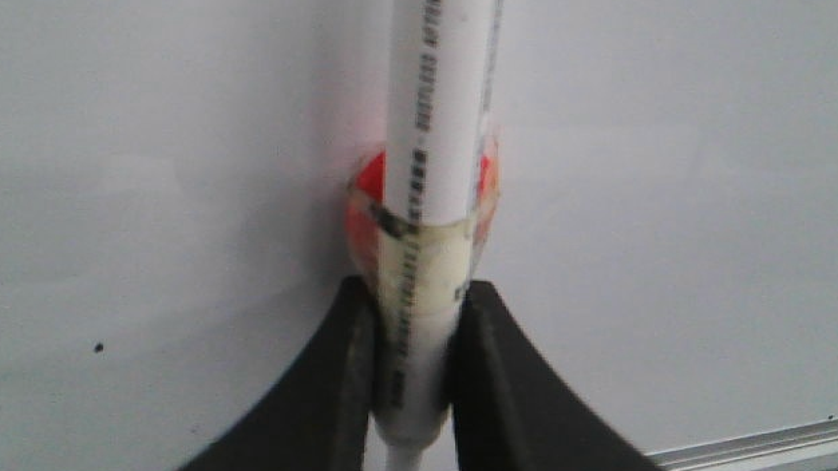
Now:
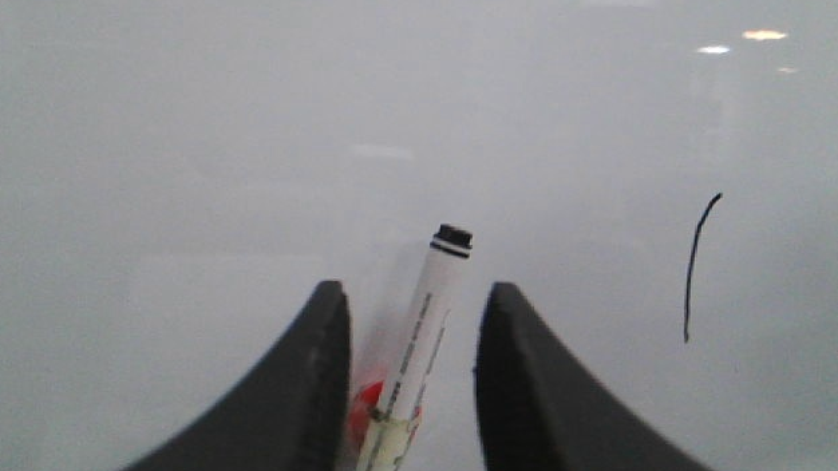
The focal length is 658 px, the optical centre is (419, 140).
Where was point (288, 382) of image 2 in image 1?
on the gripper
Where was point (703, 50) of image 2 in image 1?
out of view
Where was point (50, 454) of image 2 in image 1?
out of view
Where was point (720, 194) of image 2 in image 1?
out of view
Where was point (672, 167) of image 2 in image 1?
out of view
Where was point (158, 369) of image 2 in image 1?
out of view
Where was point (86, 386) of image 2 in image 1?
out of view
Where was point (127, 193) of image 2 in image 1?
out of view
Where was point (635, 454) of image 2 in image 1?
on the gripper
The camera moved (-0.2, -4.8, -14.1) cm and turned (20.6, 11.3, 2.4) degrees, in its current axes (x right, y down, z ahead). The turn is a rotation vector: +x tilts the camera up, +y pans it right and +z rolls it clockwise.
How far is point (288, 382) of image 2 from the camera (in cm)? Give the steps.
Match in image 1: it moves with the camera, so can't triangulate
Depth by eye: about 8.0 cm
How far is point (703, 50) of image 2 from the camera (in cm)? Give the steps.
Match in image 1: out of view, so can't triangulate
Depth by eye: about 31.8 cm
